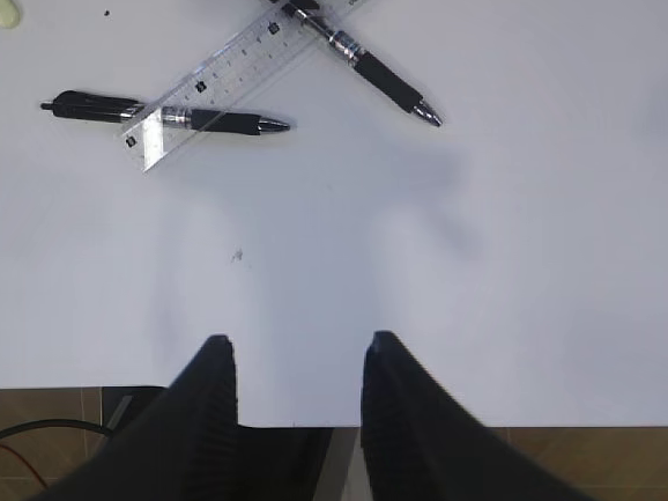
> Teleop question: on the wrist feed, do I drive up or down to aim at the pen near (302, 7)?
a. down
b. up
b.
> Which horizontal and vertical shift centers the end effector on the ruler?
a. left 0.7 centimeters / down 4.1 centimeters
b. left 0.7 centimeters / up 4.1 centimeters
b.
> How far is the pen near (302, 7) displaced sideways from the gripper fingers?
right 0.8 centimeters
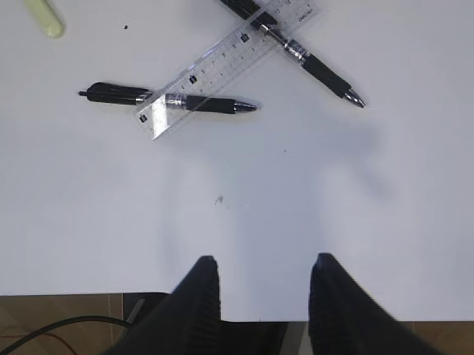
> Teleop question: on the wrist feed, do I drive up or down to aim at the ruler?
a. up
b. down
a.
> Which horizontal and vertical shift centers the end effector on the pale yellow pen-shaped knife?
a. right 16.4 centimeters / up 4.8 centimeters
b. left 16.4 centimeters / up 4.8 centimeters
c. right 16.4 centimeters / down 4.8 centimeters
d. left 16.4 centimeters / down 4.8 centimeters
b.
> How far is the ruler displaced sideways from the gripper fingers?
left 2.0 centimeters
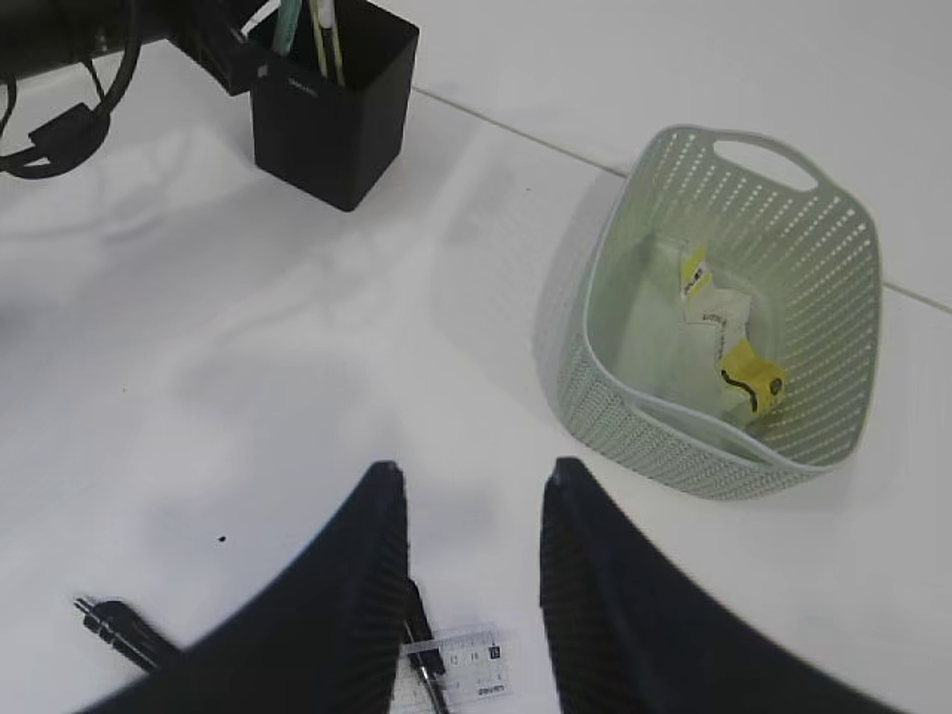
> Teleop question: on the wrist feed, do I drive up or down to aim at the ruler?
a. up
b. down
b.
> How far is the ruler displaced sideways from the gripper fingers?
right 0.3 centimeters
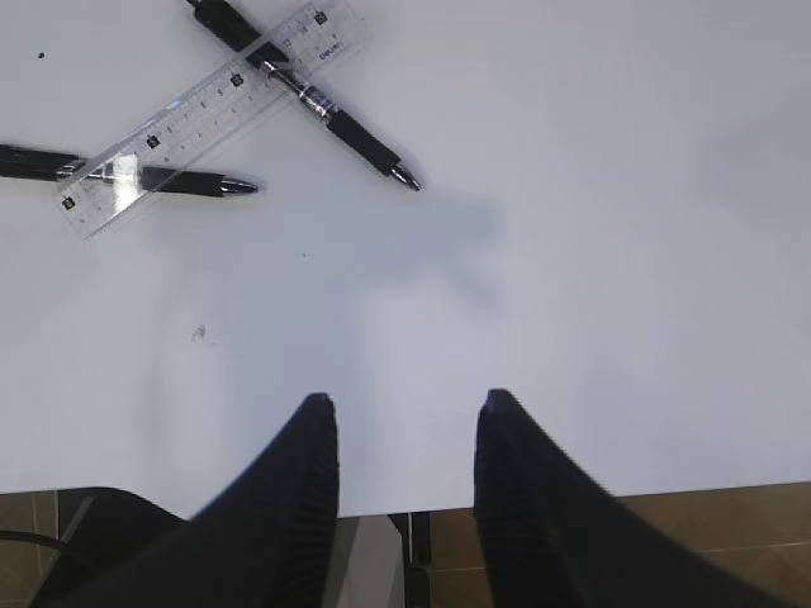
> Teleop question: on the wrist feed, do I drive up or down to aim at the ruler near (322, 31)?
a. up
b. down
a.
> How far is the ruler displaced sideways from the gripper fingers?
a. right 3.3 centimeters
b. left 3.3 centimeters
b.
